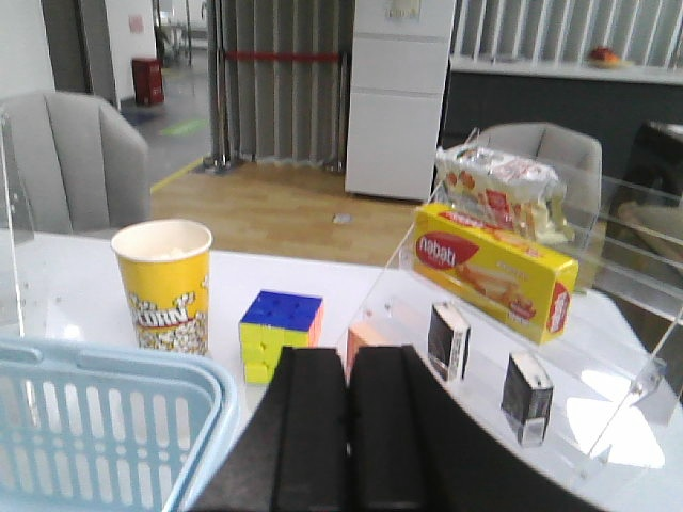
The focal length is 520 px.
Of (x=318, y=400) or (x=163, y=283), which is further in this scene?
(x=163, y=283)

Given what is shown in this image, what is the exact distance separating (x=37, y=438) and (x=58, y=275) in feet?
1.689

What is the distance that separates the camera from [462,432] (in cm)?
8.4

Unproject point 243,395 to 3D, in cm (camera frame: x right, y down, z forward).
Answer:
(-11.7, 18.8, 65.3)

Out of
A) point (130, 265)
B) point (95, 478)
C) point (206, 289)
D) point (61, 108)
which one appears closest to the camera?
point (95, 478)

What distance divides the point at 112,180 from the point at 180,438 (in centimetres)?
161.7

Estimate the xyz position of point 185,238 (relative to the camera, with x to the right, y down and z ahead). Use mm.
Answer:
(-199, -7, 685)

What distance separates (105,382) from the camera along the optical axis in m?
0.427

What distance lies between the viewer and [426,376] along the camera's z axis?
4.06 inches

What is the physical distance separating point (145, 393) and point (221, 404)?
0.270ft

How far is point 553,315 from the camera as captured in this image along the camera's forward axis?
1.692ft

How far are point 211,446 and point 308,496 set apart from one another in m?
0.298

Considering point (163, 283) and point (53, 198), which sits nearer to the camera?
point (163, 283)

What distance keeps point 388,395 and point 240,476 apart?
34mm

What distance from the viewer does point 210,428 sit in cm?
36.1

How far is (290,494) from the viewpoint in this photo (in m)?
0.073

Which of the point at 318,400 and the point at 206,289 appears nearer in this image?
the point at 318,400

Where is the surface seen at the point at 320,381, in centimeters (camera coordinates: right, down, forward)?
(-0.3, 2.7, 10.1)

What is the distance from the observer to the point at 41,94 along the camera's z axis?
167.4cm

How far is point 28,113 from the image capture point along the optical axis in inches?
63.12

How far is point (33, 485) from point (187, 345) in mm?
235

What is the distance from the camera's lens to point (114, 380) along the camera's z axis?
425 millimetres

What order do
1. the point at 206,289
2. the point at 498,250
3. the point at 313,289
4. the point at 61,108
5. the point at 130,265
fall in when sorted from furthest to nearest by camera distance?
the point at 61,108 > the point at 313,289 > the point at 206,289 > the point at 130,265 > the point at 498,250
